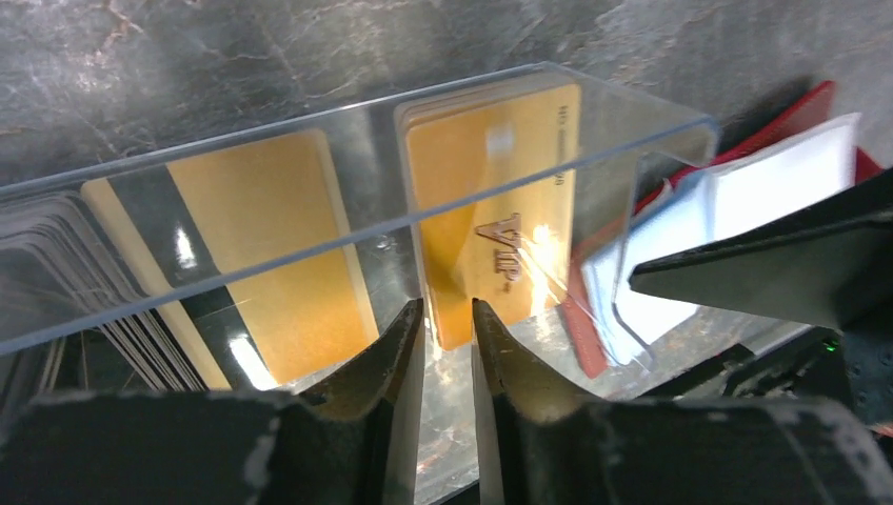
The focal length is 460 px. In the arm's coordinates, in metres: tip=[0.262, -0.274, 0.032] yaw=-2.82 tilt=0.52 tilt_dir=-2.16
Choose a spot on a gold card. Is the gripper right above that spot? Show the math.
Gold card: pixel (497, 242)
Spot straight below the gripper: (447, 310)
Error right in the image ≈ 0.017 m
Error up in the image ≈ 0.023 m
Image right, in the arm's axes = (cos(yaw), sin(yaw)) = (cos(-2.82), sin(-2.82)) = (-0.949, -0.316)
Image up, in the arm's axes = (-sin(yaw), cos(yaw)) = (0.316, -0.949)
Move = error right · image right + error up · image up = 0.017 · (-0.949, -0.316) + 0.023 · (0.316, -0.949) = (-0.009, -0.027) m
New position = tip + move = (0.262, -0.274) + (-0.009, -0.027) = (0.253, -0.301) m
Distance to move = √((-0.009)² + (-0.027)²) = 0.028 m
Lined up (within 0.02 m)? 0.028 ≥ 0.02, so no
